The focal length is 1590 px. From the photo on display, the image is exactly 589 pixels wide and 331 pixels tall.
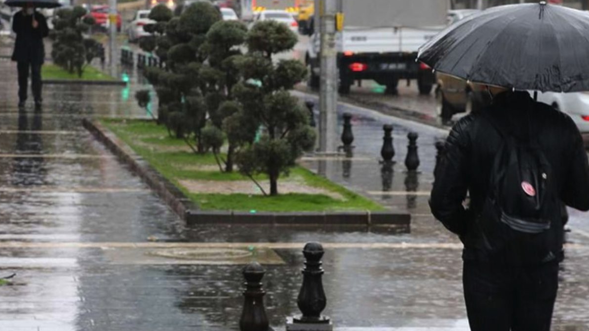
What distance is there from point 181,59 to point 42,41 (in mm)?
11083

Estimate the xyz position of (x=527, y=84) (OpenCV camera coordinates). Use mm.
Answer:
(960, -335, 6573)

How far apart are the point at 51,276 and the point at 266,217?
12.6ft

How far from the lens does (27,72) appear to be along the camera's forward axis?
1266 inches

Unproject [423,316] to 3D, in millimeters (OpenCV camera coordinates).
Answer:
(897, 1054, 11092)

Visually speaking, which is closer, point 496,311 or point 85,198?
point 496,311

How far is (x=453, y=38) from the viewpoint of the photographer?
6.90m

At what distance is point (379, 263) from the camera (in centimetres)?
1365

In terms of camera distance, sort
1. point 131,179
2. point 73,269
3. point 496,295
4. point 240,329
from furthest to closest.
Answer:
point 131,179 > point 73,269 > point 240,329 > point 496,295

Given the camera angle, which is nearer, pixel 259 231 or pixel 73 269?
pixel 73 269

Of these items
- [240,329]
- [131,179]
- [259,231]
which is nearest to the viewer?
[240,329]

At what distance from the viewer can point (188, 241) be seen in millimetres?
14708

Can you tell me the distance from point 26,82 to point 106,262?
795 inches

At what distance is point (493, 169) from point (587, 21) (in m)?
0.95

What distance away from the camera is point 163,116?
24844mm

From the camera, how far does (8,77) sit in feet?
145

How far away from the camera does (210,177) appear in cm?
1947

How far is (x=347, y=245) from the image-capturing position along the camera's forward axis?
1475 centimetres

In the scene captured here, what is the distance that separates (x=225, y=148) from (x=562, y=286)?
11.0 meters

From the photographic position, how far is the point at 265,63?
679 inches

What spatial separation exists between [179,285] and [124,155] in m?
10.1

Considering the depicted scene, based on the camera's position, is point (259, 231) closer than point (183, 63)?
Yes

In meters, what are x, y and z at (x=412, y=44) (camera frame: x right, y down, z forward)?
(3.20, -3.27, 43.01)
